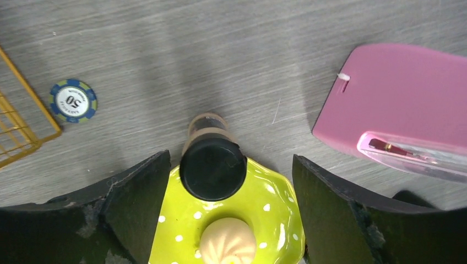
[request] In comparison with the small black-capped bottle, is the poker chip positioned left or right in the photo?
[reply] Left.
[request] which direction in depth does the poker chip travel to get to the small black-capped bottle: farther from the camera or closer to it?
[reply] Closer.
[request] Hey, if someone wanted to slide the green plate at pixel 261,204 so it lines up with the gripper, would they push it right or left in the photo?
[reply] Left.
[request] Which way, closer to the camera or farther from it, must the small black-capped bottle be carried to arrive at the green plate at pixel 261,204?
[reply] Farther.
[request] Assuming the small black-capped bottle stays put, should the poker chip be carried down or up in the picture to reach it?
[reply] Down.
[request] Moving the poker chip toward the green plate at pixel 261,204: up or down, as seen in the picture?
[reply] Down.
